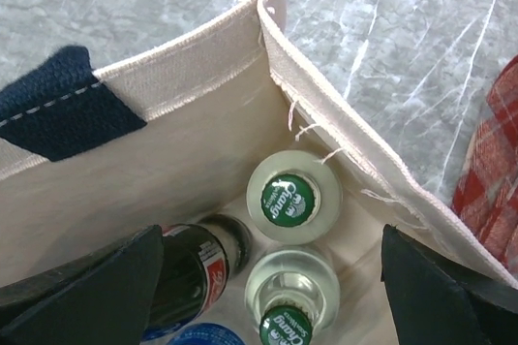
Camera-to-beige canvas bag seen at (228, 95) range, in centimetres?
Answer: 14.4 centimetres
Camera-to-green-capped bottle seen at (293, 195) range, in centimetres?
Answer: 19.0 centimetres
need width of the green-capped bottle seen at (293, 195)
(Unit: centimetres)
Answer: 5.9 centimetres
